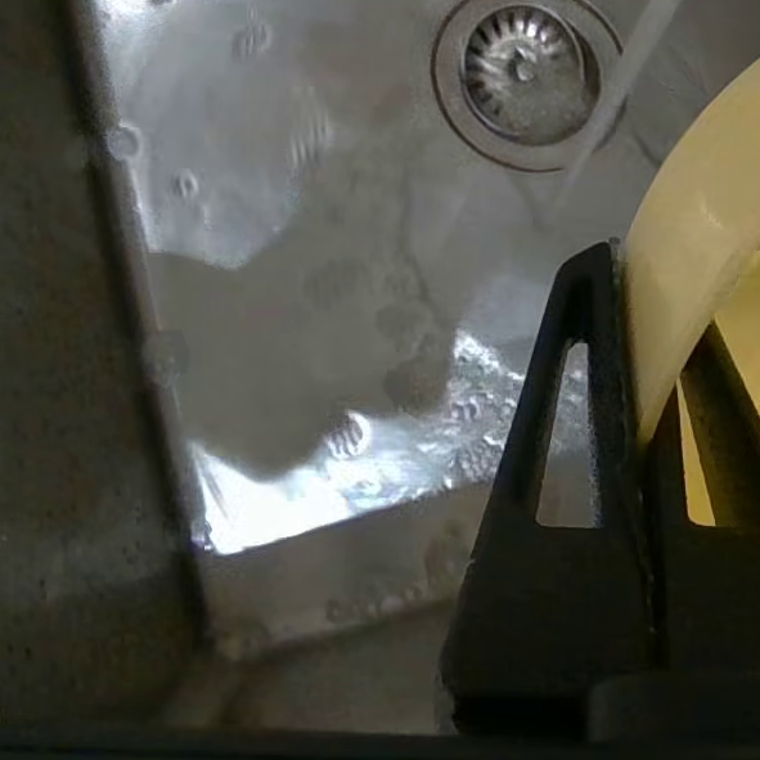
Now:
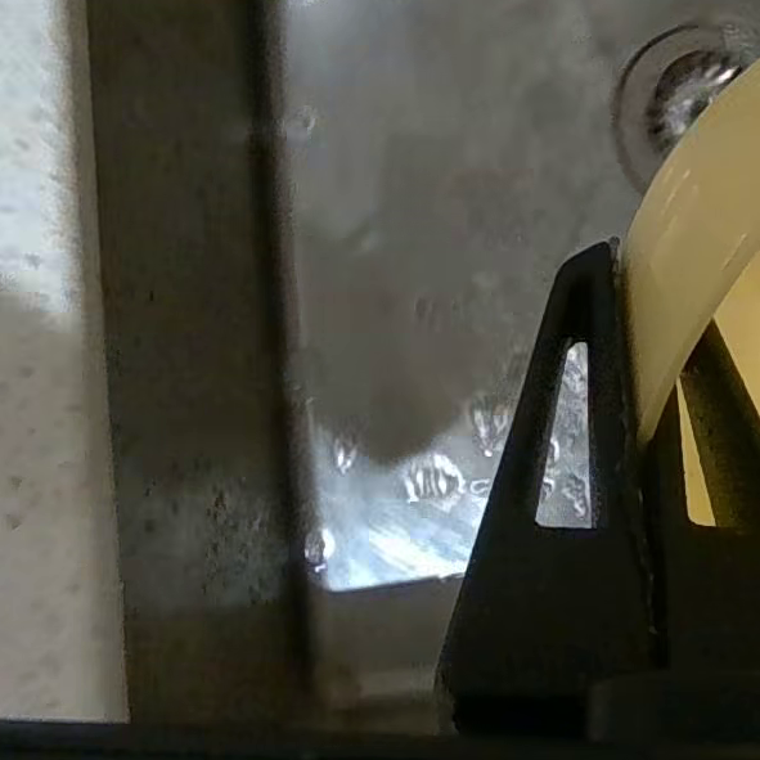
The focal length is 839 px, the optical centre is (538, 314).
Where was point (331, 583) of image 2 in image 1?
[221, 546]
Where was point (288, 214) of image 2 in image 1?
[129, 206]
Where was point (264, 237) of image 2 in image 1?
[106, 230]
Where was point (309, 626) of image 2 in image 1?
[202, 588]
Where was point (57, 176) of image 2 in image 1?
out of view
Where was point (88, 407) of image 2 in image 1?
out of view
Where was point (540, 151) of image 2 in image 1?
[368, 117]
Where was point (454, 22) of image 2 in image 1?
[268, 5]
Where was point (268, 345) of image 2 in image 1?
[123, 331]
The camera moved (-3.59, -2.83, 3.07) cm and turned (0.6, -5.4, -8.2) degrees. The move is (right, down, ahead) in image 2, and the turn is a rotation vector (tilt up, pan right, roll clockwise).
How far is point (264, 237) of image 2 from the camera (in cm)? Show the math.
Same point in image 1: (106, 230)
Lens distortion: small
Without the rotation = (106, 230) rotated by (-0.6, 5.4, 8.2) degrees = (217, 189)
Parallax in y = 189 - 237 = -48 px
Pixels from centre = 189 - 314 = -125 px
Depth = (focal length × move down - pixels from centre × move ahead) / parallax = (839 × (-2.83) - (-125) × 3.07) / (-48) = (-2374.37 - (-383.75)) / (-48) = -1990.62 / (-48) = 41.5 cm
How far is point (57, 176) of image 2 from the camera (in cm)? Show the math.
Same point in image 1: out of view, so can't triangulate
Depth by eye ≈ 19.5 cm
